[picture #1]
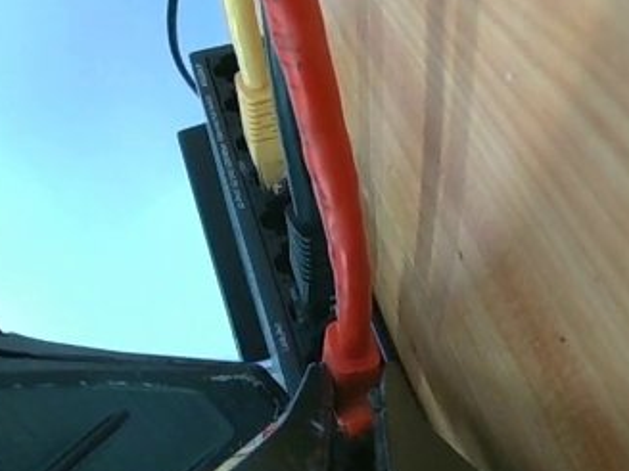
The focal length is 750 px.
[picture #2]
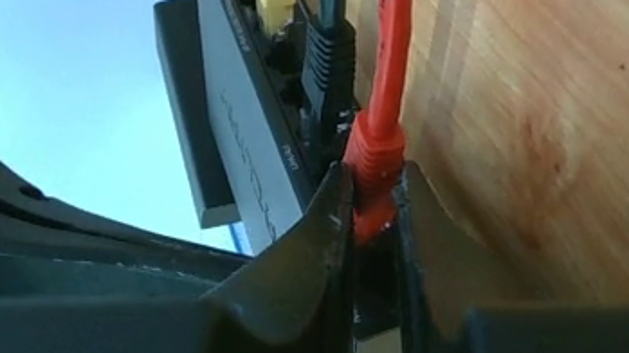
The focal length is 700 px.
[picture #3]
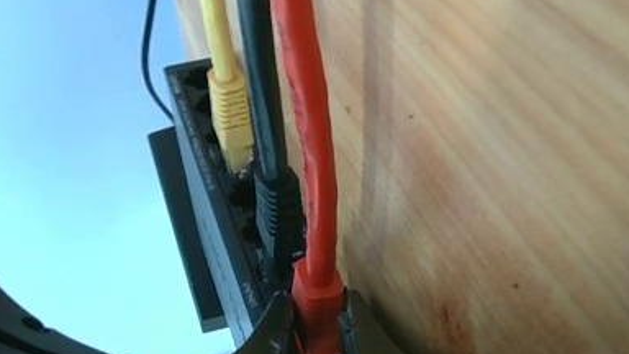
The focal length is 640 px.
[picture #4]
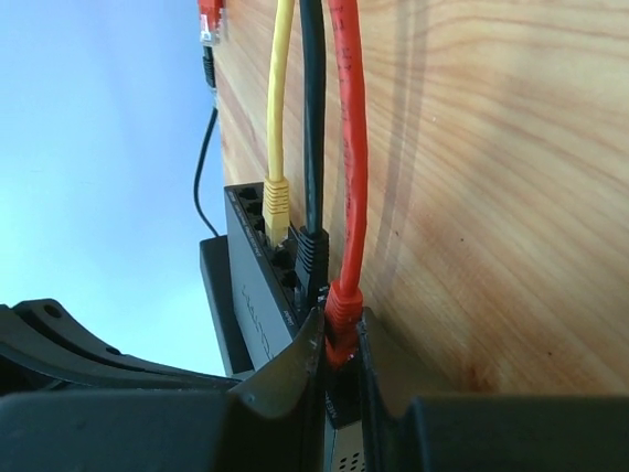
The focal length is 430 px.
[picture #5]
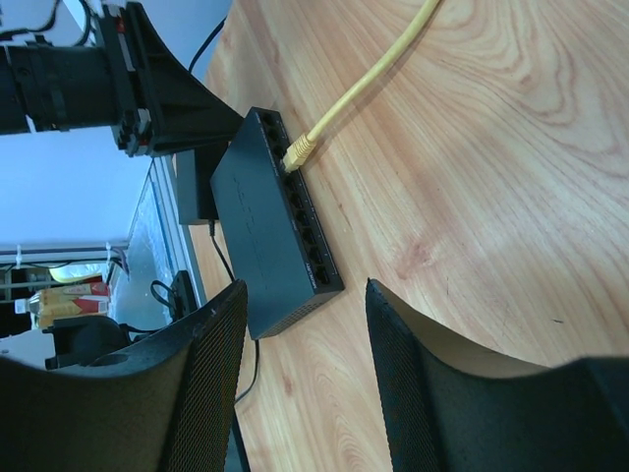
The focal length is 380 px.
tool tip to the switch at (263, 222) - 0.143m.
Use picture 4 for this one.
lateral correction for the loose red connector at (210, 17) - Left.
